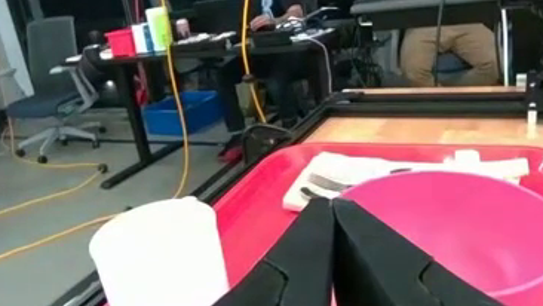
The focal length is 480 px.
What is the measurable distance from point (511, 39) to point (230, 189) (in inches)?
28.30

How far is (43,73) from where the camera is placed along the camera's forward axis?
12.905 ft

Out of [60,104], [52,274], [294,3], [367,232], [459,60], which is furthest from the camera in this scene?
[60,104]

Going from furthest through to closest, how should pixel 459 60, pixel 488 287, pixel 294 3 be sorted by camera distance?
pixel 294 3
pixel 459 60
pixel 488 287

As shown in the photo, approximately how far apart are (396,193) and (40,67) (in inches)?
163.40

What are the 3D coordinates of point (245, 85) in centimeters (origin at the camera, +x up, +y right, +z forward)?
(41.8, -16.1, 295.8)

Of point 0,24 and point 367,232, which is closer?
point 367,232

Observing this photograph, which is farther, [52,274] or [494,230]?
[52,274]

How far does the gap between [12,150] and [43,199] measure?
4.639ft

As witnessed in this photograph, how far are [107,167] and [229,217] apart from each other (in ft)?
10.234

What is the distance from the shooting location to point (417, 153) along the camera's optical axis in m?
0.579

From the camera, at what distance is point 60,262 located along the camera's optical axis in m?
2.277

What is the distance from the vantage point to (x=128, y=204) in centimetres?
278.6

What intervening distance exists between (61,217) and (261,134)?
93.76 inches

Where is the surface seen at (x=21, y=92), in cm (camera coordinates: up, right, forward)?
(61.3, -254.7, 484.2)

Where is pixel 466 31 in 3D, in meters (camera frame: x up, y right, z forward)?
(0.650, 1.046, 2.552)

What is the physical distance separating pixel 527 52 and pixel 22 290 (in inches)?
83.75

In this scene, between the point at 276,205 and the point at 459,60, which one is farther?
the point at 459,60

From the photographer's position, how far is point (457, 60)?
2.639 metres

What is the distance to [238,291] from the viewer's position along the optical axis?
0.066m

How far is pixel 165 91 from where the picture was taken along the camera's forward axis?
12.664 feet

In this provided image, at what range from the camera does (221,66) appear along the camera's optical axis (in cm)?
291.6

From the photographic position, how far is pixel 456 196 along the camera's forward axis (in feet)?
1.196
